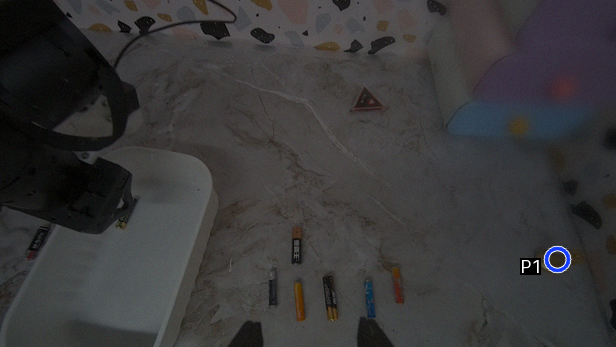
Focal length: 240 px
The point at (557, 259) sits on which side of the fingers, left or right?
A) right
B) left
A)
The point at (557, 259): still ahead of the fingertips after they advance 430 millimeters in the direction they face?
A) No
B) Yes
A)
